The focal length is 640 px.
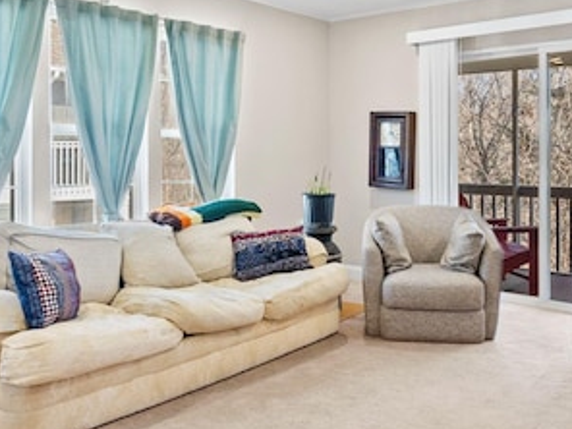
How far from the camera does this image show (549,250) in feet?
16.7

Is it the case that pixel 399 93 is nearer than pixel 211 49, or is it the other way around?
pixel 211 49

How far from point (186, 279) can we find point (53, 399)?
3.90ft

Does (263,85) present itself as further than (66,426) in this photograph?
Yes

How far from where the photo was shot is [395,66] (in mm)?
5589

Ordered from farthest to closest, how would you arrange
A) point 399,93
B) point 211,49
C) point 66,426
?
point 399,93
point 211,49
point 66,426

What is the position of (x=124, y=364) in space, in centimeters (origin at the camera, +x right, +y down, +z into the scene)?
(-72, 66, 292)

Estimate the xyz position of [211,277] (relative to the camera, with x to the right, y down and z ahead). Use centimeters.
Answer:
(-46, 38, 397)

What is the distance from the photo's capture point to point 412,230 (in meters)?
4.61

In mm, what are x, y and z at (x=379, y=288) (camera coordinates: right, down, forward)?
(604, 471, 4216)

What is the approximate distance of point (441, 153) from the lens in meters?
5.29

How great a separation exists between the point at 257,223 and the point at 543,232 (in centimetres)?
226

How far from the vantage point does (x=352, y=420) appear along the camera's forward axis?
2981mm

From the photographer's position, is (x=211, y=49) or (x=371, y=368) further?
(x=211, y=49)

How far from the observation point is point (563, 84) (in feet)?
16.4

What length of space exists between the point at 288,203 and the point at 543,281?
2152 millimetres

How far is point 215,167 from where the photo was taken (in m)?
4.77

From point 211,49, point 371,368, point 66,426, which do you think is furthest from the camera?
point 211,49

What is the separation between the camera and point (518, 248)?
5308mm

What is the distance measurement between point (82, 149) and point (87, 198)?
1.04ft

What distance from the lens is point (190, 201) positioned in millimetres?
4809

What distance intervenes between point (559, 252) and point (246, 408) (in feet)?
11.2

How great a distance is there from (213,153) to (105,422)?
2.32 m
